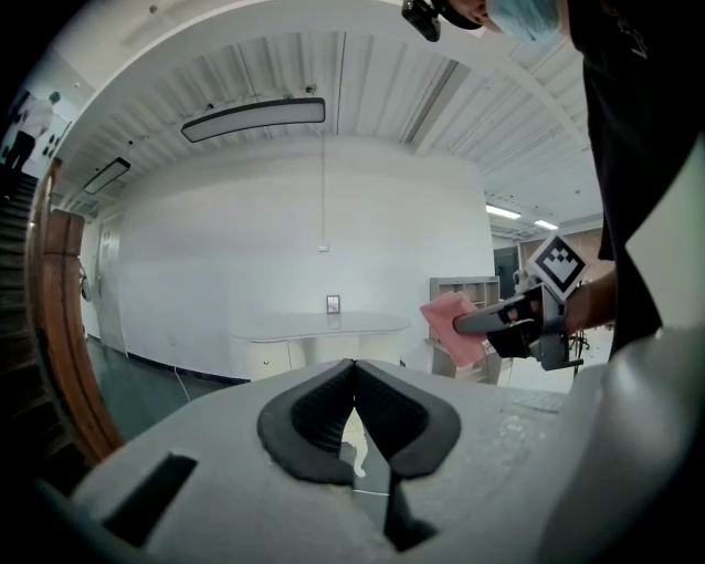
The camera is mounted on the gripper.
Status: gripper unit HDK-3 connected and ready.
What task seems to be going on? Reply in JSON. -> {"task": "wiping or handling a pink cloth with a hand-held gripper"}
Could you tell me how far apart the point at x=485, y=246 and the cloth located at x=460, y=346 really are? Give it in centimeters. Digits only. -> 206
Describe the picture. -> A fisheye view from a gripper shows a white room with a curved desk against the wall, while a masked person on the right uses another gripper to hold a pink cloth.
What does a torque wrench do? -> It tightens a bolt or nut to a set amount of torque.
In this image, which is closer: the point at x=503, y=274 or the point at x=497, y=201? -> point at x=503, y=274
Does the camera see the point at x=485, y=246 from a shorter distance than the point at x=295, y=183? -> nope
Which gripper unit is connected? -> HDK-3
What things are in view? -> Grippers, pink cloth, desk, small frame, shelves, ceiling lights, people
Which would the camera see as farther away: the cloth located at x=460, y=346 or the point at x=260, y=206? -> point at x=260, y=206
